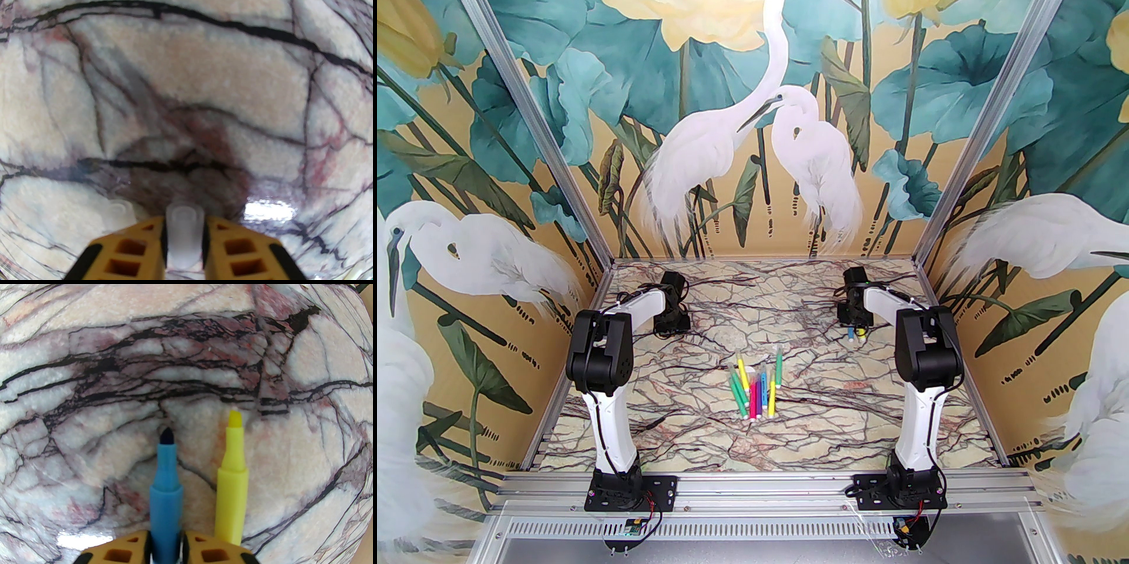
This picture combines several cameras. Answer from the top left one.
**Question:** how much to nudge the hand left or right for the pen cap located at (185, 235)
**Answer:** 0.4 cm right

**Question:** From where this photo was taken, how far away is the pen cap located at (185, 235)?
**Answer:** 7.6 cm

